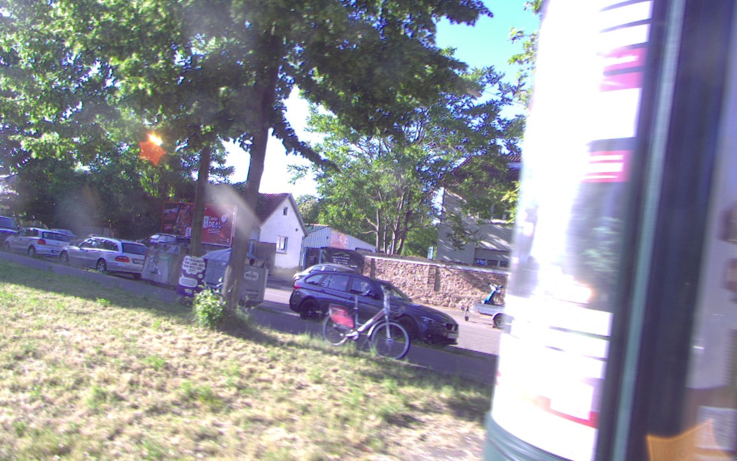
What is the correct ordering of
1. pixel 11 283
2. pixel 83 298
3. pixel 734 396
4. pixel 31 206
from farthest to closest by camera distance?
pixel 31 206 → pixel 11 283 → pixel 83 298 → pixel 734 396

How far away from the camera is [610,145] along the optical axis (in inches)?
107

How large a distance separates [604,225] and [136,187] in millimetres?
34600

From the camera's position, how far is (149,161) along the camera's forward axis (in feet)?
30.2

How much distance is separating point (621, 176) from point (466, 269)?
2189 cm

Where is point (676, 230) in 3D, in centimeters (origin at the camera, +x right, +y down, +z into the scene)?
(151, 0, 250)

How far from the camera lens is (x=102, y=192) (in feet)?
131

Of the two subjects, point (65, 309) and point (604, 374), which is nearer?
point (604, 374)

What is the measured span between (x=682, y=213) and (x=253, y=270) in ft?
41.5

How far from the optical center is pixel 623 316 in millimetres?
2580

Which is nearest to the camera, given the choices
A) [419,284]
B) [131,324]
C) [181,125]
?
[181,125]

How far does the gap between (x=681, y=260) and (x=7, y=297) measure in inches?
381

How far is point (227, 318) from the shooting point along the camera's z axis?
25.1 feet

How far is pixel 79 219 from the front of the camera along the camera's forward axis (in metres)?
43.7

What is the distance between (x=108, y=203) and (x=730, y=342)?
122ft

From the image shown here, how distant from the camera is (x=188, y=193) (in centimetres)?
3843

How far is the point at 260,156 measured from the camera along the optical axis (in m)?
7.97

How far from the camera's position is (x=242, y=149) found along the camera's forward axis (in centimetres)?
843

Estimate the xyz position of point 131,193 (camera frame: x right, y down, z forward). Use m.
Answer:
(-17.31, -2.59, 35.21)

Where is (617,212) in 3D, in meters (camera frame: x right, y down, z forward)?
(1.31, -0.08, 2.67)

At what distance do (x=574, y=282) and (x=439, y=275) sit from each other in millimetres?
22359

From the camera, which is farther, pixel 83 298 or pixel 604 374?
pixel 83 298

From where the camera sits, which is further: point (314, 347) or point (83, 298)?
point (83, 298)
